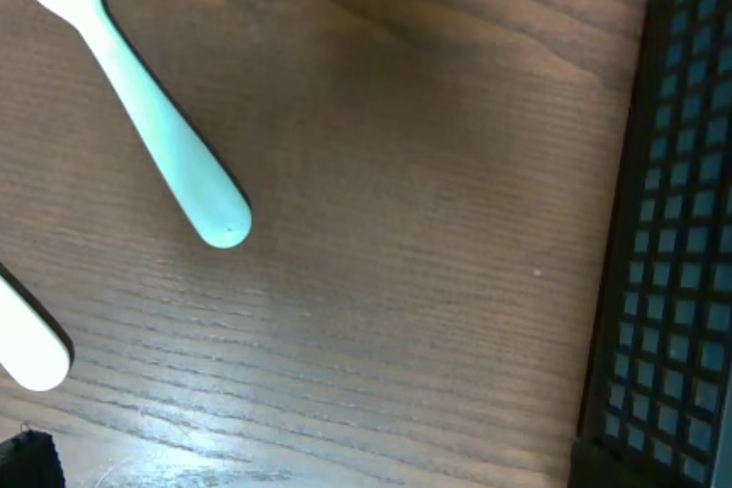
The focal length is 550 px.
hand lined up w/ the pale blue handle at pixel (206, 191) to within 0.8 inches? Nope.
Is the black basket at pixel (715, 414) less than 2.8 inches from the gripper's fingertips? Nope.
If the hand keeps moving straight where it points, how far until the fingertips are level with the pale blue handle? 5.4 inches ahead.
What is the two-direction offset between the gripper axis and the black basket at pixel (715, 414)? It's 4.8 inches right and 1.5 inches down.
